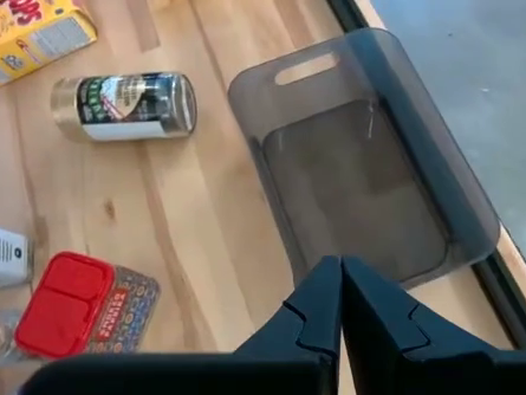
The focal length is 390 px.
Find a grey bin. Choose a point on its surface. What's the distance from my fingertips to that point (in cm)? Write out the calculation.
Where the fingertips would meet: at (347, 277), depth ≈ 10.9 cm
Grey bin: at (376, 195), depth ≈ 34.3 cm
Forward = object depth − fingertip depth = 34.3 − 10.9 = 23.4 cm
Right of the fingertips ≈ 4.8 cm
Down from the fingertips ≈ -3.3 cm
Straight-line distance = √(forward² + right² + down²) = √(23.4² + 4.8² + (-3.3)²) = 24.1 cm
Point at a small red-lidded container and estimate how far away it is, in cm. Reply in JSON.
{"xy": [88, 313], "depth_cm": 24.7}
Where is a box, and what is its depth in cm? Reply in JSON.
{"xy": [13, 34], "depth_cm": 37.9}
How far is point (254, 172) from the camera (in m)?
0.359
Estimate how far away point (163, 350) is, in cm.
31.3
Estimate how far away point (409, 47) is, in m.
1.413
